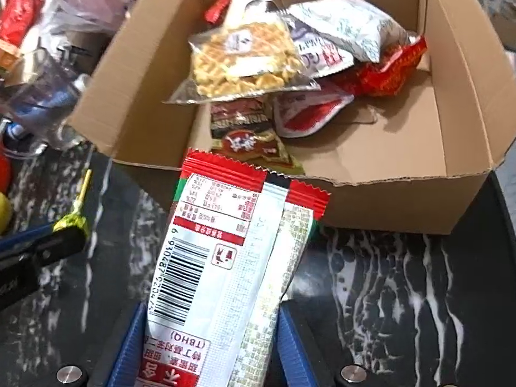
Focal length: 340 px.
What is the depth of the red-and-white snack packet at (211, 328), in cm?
11.9
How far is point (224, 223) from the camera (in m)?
0.123
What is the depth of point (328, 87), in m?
0.258
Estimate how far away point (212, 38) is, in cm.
26.0
